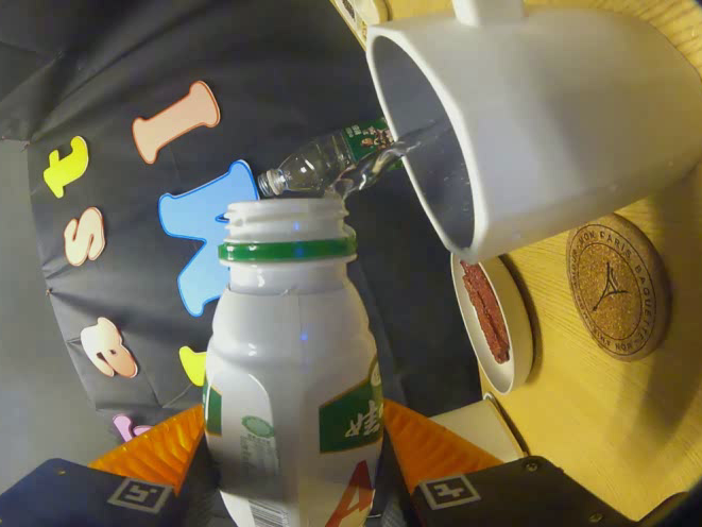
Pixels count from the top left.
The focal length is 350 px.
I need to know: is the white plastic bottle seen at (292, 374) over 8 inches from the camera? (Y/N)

N

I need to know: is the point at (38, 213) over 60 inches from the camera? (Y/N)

N

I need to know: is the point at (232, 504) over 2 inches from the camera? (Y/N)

Y

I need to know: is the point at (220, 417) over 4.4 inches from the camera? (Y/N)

N

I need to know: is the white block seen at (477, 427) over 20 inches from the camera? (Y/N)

N

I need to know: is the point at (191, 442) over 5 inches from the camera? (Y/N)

N

